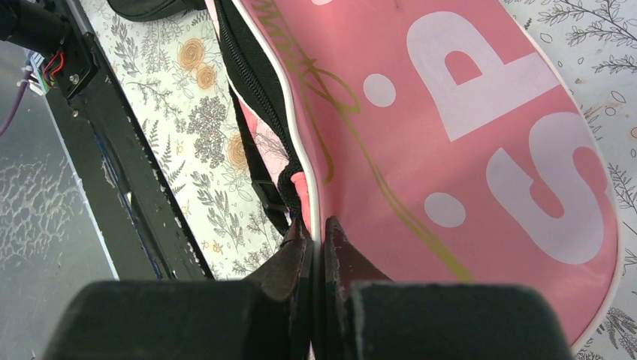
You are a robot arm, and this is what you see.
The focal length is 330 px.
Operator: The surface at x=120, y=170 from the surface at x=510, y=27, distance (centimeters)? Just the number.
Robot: 45.0
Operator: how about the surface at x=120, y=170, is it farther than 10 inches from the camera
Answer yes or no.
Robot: Yes.
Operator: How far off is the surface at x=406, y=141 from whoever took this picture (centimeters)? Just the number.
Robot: 16.8
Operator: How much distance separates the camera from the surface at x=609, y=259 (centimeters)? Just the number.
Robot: 17.5
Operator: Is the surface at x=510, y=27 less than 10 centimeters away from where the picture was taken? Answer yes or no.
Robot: No.
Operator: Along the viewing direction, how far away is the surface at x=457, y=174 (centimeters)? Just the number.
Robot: 17.0
